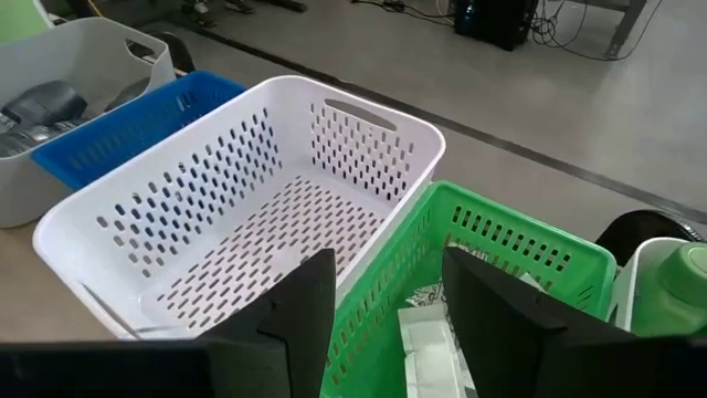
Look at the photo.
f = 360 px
how far ahead along the gripper direction is the green basket near (x=503, y=249)
(Unit: inches) No need to be exact.
4 in more.
Where is the green basket near (x=503, y=249) left-right relative to the gripper fingers, and how far? (Unit: inches) No need to be exact.
Just about 3 in right.
